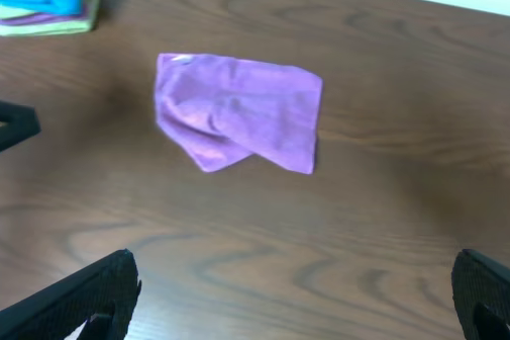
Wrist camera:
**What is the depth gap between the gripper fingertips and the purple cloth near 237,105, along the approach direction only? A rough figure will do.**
Still 41 cm.

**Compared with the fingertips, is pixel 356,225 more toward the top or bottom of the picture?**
Pixel 356,225 is nearer the top of the picture than the fingertips.

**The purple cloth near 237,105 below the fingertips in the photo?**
No.

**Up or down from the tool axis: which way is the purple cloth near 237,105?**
It's down.

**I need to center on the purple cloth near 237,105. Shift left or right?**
Left, that's it.

